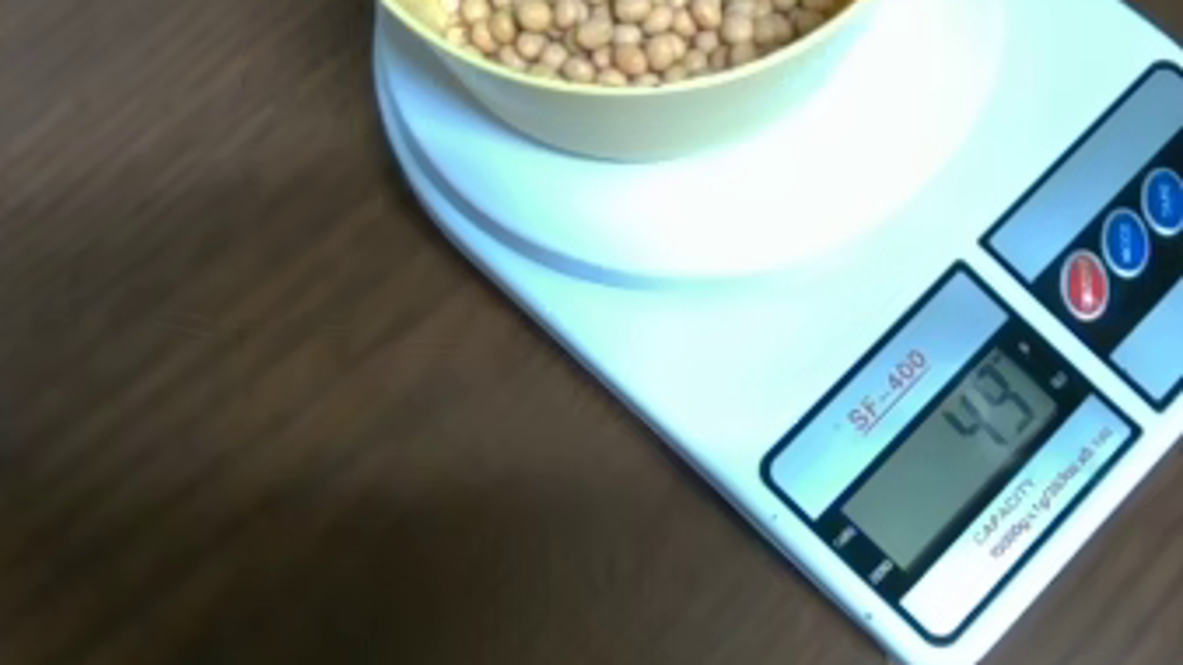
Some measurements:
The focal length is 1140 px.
Moving the display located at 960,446 over to the bowl located at 743,92 requires a horizontal shift in the frame to the left.
In image terms, the vertical direction the bowl located at 743,92 must move to reach the display is down.
